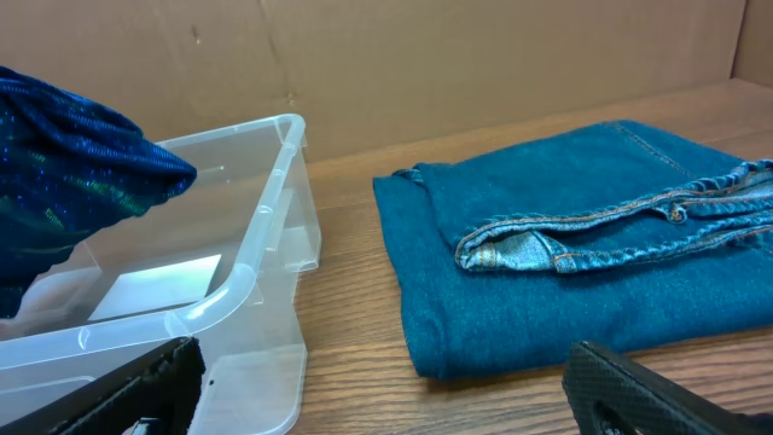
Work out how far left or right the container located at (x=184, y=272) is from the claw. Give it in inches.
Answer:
8.7 inches left
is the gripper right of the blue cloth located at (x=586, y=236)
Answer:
no
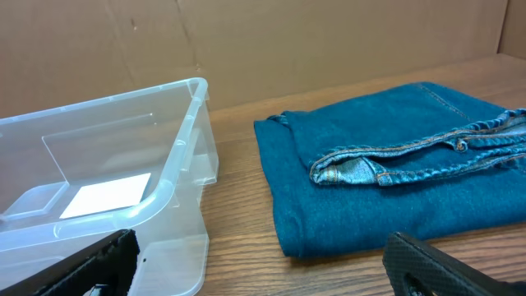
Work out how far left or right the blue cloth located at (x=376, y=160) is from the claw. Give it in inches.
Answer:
4.9 inches right
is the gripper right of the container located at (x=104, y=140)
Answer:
yes
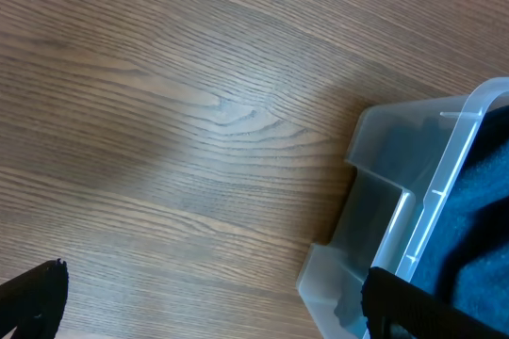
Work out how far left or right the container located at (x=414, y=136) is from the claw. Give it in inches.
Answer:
6.7 inches right
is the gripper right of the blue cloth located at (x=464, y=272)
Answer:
no
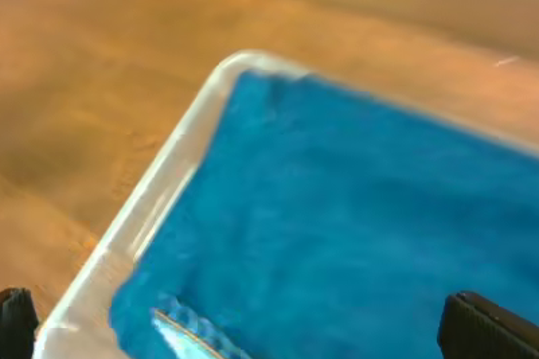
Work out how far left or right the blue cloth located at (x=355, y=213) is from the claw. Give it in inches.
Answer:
3.7 inches right
